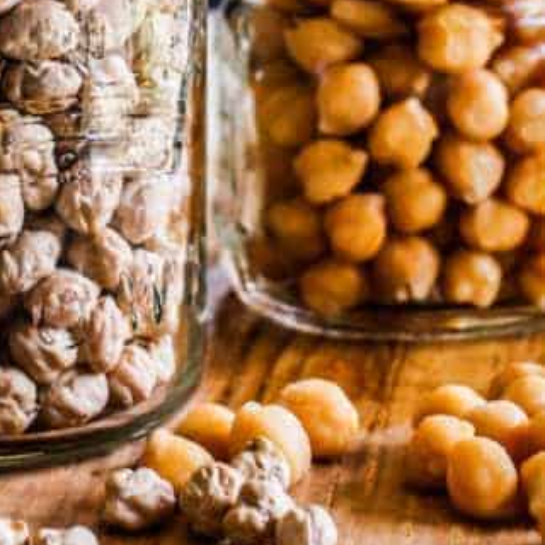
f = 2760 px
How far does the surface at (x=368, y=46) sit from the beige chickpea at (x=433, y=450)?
~8.0 centimetres

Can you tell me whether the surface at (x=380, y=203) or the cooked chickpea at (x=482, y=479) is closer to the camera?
The cooked chickpea at (x=482, y=479)

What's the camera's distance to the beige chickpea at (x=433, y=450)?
~40.1 centimetres

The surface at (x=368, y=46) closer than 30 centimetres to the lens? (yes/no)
No

